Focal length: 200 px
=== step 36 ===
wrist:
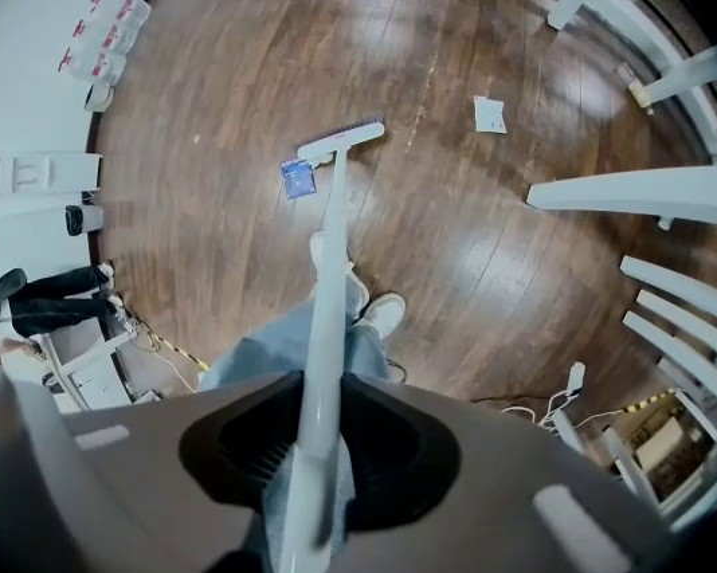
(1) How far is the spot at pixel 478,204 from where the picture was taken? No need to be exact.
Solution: 503 millimetres.
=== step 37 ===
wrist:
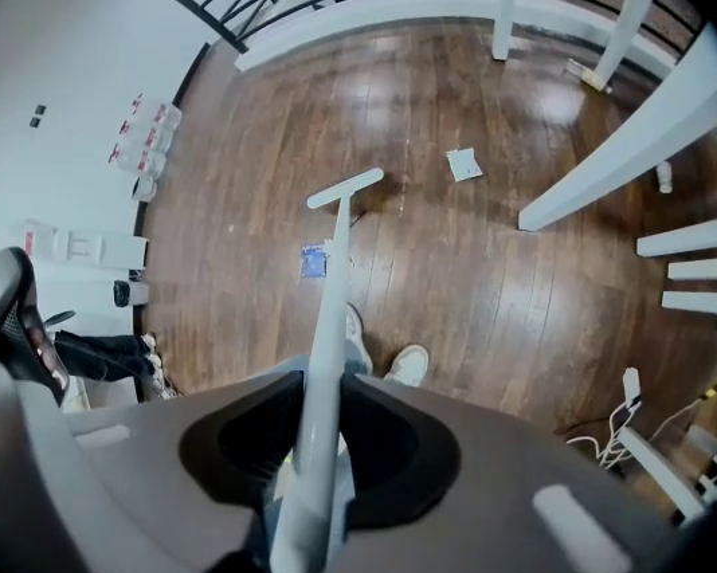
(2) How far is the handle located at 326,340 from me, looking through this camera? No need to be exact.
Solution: 119 millimetres.
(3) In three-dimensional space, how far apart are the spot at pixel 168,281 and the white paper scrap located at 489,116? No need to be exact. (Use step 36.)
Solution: 1477 millimetres.
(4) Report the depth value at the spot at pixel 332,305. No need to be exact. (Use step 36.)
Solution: 131 millimetres.
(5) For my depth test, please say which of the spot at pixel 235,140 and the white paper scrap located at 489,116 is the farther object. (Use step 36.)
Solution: The spot at pixel 235,140.
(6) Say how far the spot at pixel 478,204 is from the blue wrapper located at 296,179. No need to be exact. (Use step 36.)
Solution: 532 millimetres.
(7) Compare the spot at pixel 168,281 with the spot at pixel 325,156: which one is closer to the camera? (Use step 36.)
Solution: The spot at pixel 325,156.
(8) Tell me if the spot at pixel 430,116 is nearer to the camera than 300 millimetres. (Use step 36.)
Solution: No.
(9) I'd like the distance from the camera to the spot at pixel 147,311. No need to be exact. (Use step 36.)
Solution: 926 millimetres.
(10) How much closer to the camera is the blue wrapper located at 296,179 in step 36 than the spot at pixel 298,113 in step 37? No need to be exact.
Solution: 182 millimetres.
